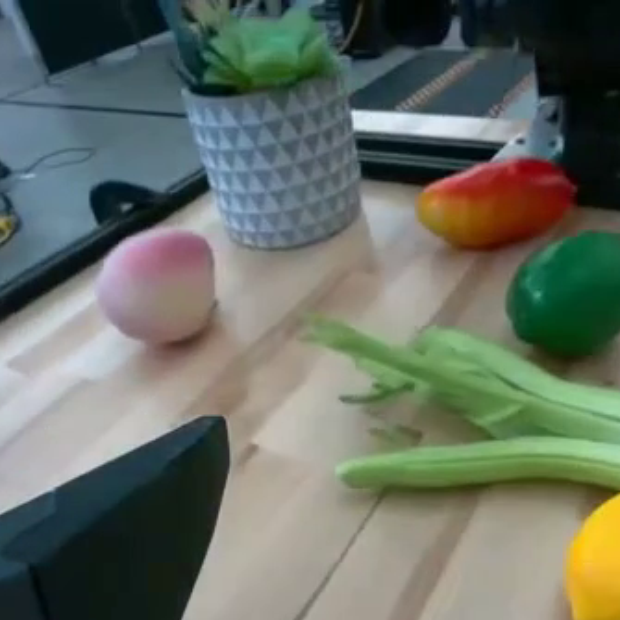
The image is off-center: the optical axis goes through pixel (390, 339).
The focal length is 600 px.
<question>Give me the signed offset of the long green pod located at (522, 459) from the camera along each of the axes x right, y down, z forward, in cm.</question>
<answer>(6.3, 5.8, 28.5)</answer>
